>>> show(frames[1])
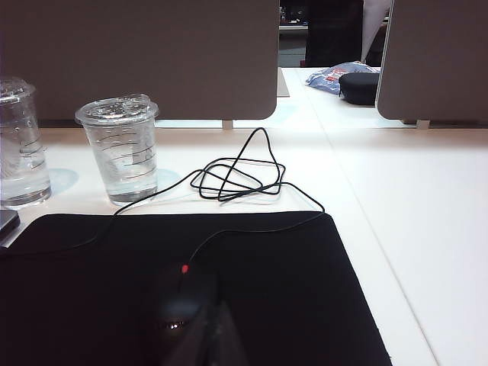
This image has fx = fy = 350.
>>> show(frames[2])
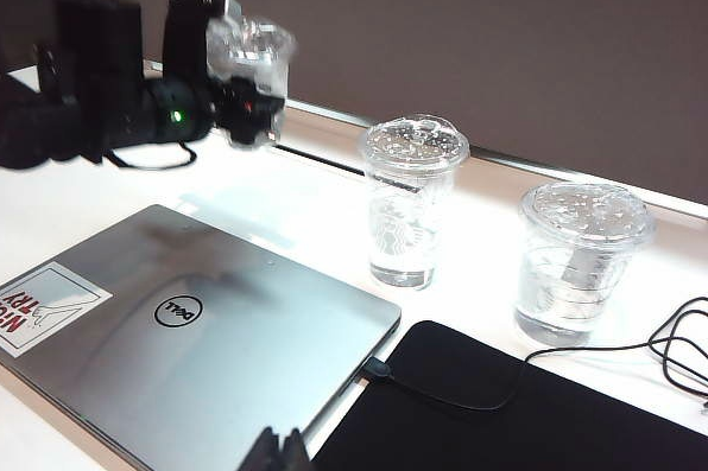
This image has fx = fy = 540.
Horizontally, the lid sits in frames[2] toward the right.
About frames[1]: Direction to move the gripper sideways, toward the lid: left.
